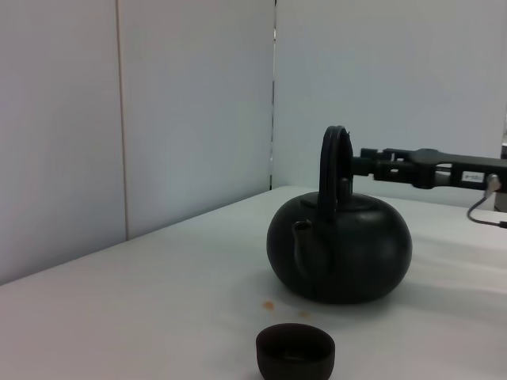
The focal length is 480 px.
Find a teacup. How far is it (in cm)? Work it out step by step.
Location: (295, 351)
Endpoints: (256, 351), (334, 351)
Span in the image = 334 − 256 = 78 px
Physical span ≈ 4.9 cm
Distance from the camera = focal length × physical span / span in the image = 480 × 4.9 / 78 = 30.2 cm
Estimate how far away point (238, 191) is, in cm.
84.9
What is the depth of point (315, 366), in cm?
29.4
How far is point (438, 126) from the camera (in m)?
0.793
